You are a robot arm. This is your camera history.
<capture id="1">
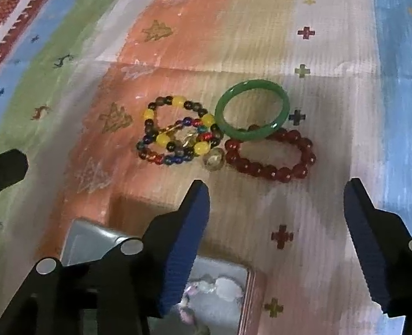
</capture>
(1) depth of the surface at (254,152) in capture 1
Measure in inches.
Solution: 10.9 in.
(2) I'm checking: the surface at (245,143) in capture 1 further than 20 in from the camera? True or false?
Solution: False.
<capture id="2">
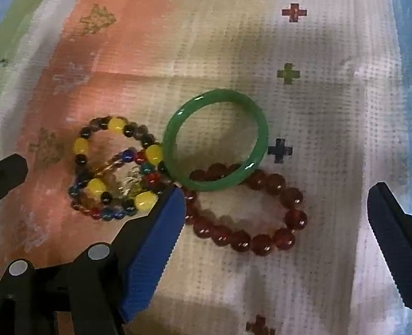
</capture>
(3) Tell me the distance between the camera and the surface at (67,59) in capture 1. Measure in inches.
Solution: 15.6 in.
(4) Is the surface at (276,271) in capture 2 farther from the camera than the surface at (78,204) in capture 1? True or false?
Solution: False.
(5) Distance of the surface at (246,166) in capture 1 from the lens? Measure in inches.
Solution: 10.6 in.
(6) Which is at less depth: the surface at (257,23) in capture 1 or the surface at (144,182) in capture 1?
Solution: The surface at (144,182) in capture 1.
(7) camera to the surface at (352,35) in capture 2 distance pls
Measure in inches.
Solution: 7.6 in.
